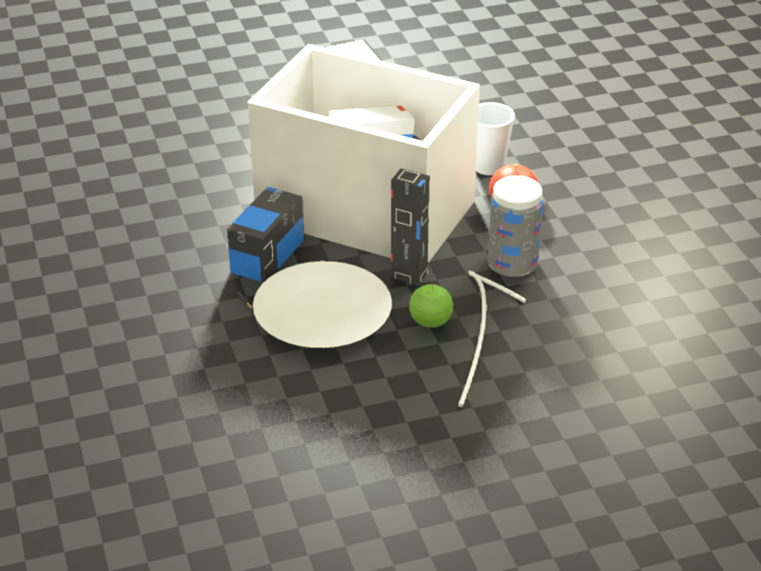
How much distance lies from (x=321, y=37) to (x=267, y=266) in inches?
30.34

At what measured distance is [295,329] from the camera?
2.228 metres

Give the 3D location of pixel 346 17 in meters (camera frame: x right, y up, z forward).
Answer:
(-0.067, 0.529, 2.999)

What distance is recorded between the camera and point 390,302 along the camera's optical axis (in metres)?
2.254

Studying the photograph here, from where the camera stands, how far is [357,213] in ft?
7.714

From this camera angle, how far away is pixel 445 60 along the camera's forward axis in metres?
2.864

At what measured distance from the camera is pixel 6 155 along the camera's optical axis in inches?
102.60

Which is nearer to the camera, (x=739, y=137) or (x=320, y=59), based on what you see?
(x=320, y=59)

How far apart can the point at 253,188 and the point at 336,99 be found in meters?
0.210

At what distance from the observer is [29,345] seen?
7.236 ft

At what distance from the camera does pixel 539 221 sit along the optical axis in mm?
2287

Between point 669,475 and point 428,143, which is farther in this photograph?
point 428,143

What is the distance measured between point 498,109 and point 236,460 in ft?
2.755

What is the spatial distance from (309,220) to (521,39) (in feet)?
2.458

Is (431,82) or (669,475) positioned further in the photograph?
(431,82)

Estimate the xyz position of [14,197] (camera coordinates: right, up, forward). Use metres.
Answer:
(-0.604, 0.145, 2.506)

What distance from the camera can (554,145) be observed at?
263.1 cm
